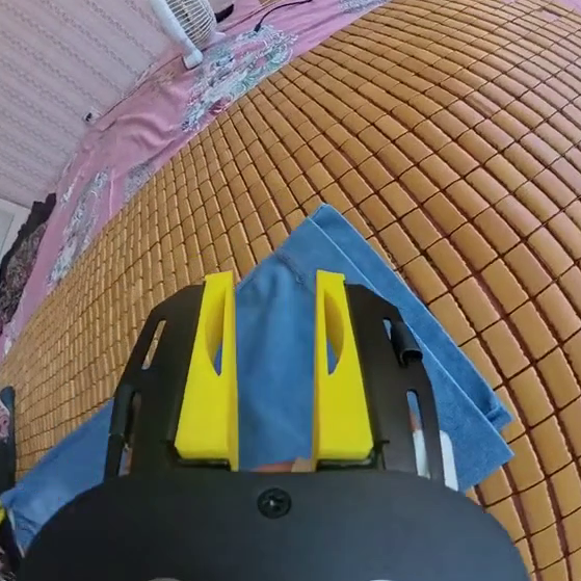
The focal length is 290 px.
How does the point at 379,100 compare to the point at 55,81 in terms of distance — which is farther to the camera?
the point at 55,81

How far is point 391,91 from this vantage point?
0.319m

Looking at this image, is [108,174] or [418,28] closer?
[418,28]

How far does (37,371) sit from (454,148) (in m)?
1.028

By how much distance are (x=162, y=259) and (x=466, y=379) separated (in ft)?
1.450

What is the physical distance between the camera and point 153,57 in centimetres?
118.8

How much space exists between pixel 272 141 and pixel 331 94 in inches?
4.64

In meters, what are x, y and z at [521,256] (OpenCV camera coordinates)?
(0.194, -0.026, 0.199)

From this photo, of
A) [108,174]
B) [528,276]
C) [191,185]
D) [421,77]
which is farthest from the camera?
[108,174]

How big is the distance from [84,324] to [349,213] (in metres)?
0.573

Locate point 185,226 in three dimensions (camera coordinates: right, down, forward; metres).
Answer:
(-0.168, -0.102, 0.438)

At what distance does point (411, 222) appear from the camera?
26.0cm

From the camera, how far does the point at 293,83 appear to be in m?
0.432

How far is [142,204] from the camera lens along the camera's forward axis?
55.0 centimetres

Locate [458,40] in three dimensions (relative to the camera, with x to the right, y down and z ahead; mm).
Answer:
(259, -365, 288)

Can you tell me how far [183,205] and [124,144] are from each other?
23.32 inches

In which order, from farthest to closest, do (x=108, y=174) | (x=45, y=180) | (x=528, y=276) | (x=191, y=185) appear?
(x=45, y=180)
(x=108, y=174)
(x=191, y=185)
(x=528, y=276)

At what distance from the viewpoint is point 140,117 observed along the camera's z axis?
800 mm

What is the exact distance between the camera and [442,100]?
0.276 metres

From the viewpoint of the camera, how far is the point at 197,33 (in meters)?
0.678

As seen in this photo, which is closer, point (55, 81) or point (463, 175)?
point (463, 175)

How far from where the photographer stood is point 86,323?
0.521 metres
